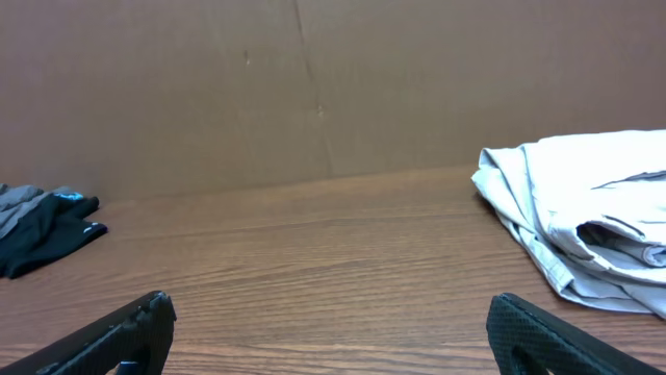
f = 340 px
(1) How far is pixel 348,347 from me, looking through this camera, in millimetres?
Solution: Roughly 304 mm from the viewpoint.
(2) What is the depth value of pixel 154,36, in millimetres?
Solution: Looks like 561 mm.
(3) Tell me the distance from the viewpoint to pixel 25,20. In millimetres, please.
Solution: Maybe 573 mm.
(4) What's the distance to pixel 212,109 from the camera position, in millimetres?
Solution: Estimated at 612 mm.
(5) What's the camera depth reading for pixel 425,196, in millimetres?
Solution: The depth is 525 mm.
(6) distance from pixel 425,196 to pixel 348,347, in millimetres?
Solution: I get 288 mm.
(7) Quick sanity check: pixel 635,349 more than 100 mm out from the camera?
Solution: Yes
